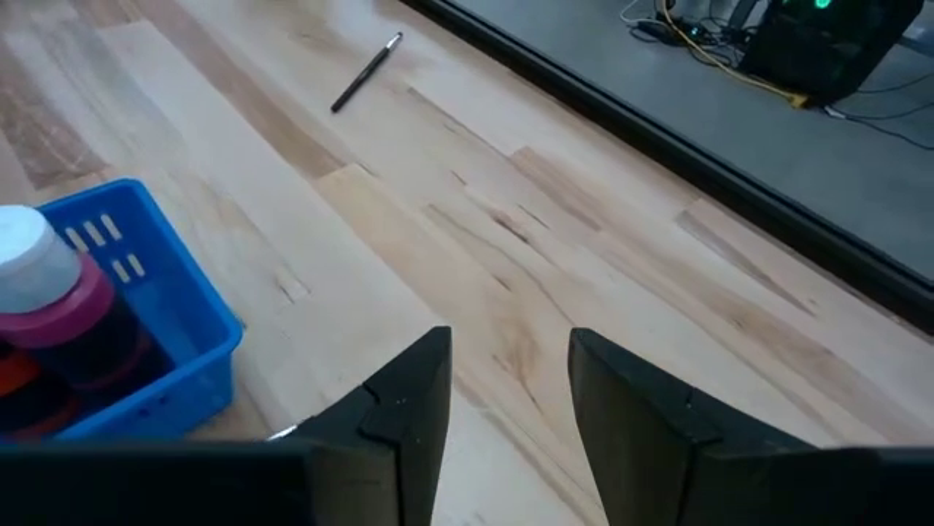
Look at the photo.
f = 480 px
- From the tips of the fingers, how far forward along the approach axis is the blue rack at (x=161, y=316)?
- About 11.7 centimeters
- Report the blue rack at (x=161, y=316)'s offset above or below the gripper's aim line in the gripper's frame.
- Down 5.1 centimeters
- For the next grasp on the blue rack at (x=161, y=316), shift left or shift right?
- Left
